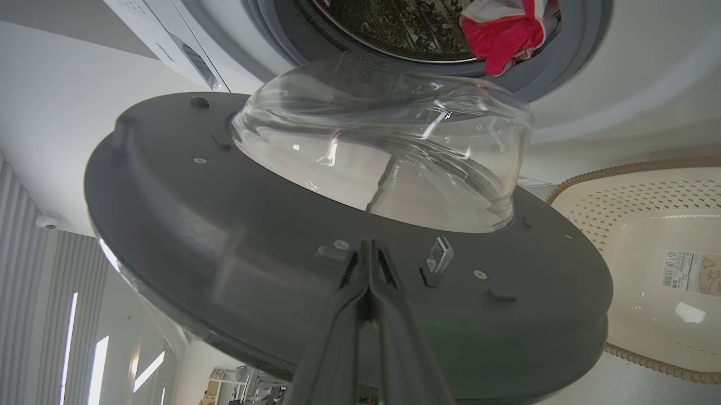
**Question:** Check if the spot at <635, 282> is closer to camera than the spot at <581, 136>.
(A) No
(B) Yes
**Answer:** (A)

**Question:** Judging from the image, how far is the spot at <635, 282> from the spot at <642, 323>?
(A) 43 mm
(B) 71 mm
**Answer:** (B)

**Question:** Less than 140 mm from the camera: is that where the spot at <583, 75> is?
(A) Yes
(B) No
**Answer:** (B)

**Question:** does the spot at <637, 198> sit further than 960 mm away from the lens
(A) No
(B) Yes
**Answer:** (A)

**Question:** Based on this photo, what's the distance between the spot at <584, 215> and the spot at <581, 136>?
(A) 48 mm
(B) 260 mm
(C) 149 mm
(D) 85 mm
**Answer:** (C)

